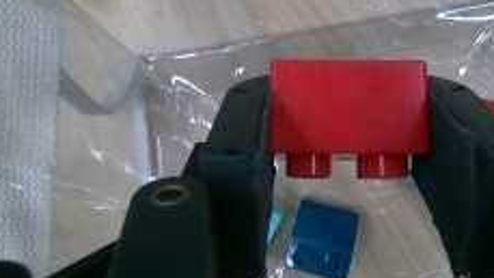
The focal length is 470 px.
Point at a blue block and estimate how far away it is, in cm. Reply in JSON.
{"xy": [324, 242], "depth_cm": 23.6}
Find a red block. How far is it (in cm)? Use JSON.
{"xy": [346, 108], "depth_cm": 9.5}
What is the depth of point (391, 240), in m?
0.25
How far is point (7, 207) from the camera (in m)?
0.15
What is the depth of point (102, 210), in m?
0.27
